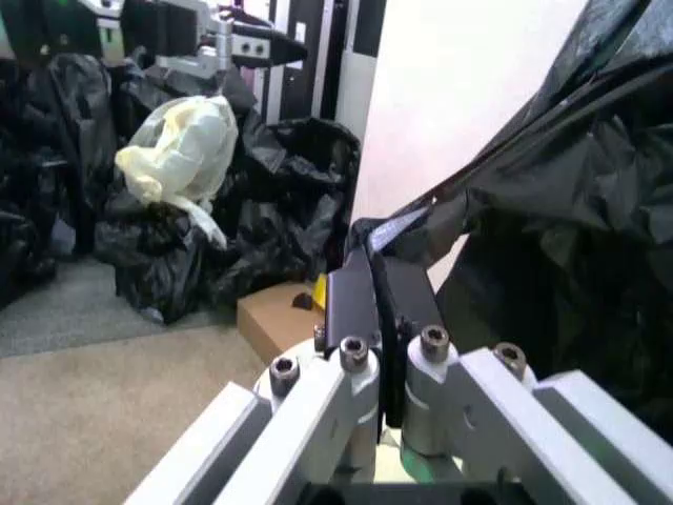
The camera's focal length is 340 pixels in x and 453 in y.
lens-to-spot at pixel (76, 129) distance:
740 millimetres
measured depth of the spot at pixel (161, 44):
231 millimetres
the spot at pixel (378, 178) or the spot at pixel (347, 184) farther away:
the spot at pixel (347, 184)
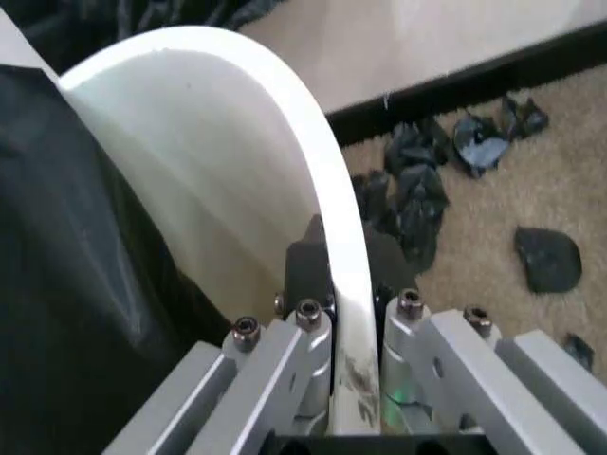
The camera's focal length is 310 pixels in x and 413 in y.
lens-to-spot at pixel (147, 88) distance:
162 millimetres
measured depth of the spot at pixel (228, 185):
193 millimetres
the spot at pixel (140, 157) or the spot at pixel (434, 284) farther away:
the spot at pixel (434, 284)
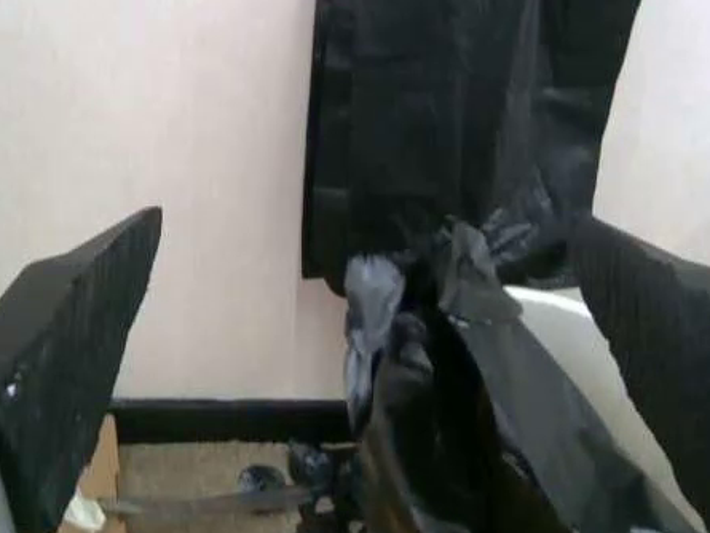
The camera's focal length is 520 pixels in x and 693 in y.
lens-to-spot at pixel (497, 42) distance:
474 millimetres
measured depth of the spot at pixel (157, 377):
610 millimetres
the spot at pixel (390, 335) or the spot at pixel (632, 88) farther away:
the spot at pixel (632, 88)
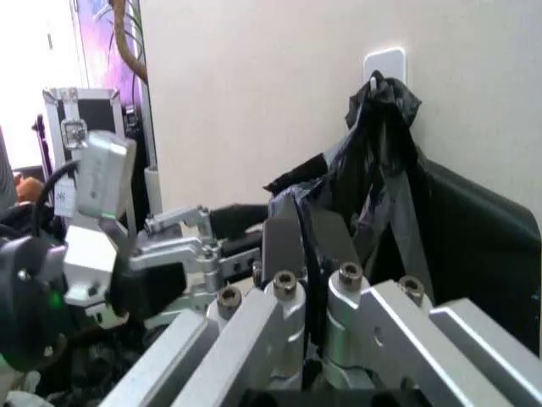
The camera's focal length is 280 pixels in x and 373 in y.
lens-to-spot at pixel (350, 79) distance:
366 millimetres
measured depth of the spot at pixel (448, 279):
285 millimetres
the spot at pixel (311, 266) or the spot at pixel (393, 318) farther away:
the spot at pixel (311, 266)
